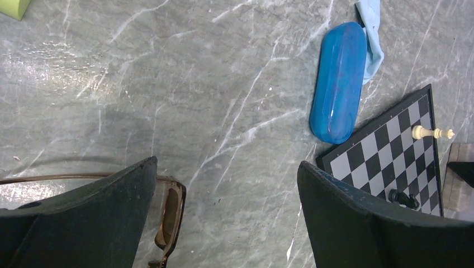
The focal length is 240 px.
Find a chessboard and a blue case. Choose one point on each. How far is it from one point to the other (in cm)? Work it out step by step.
Chessboard: at (384, 161), depth ≈ 39.9 cm
Blue case: at (333, 116), depth ≈ 30.9 cm
Gap in the image plane ≈ 14.0 cm
Depth gap = 39.9 − 30.9 = 9.0 cm
Total distance = √(gap in the image plane² + depth gap²) = √(14.0² + 9.0²) = 16.6 cm
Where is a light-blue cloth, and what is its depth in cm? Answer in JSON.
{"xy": [372, 22], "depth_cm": 36.3}
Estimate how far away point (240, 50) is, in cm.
27.2
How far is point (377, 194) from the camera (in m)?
0.398
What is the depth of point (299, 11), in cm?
30.9
